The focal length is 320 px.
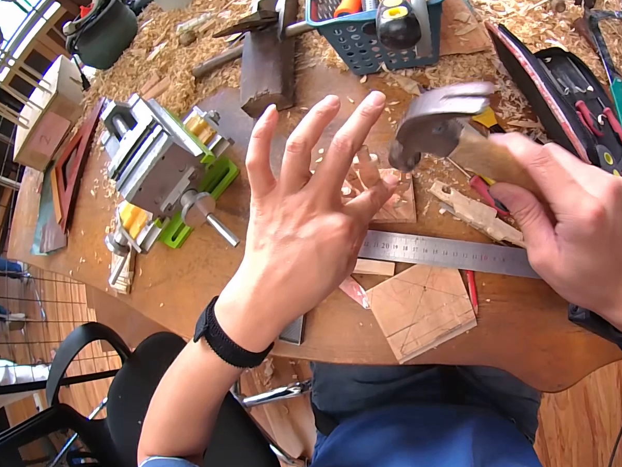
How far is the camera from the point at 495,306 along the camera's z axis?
0.920ft

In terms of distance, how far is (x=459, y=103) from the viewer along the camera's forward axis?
0.469 ft

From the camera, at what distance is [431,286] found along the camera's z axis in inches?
11.40

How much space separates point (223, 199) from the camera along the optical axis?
387 millimetres

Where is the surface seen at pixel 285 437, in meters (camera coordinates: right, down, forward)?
(-0.126, 0.737, 1.003)

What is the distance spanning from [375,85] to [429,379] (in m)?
0.407

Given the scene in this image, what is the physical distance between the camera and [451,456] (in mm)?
242

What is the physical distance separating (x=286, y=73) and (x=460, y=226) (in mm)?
275

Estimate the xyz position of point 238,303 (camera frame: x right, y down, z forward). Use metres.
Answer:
(-0.056, 0.051, 0.232)

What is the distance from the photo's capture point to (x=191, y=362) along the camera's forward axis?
0.806 feet

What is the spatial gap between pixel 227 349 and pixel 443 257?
0.703 feet

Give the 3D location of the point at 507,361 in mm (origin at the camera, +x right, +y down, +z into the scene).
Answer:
(198, 132, 263)

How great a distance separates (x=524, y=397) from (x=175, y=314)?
20.68 inches

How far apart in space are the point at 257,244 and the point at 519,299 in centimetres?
26.3

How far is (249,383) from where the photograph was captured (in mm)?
1076

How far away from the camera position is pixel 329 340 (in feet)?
1.048

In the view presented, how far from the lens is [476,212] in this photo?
289 mm

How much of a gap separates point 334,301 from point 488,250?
6.48 inches
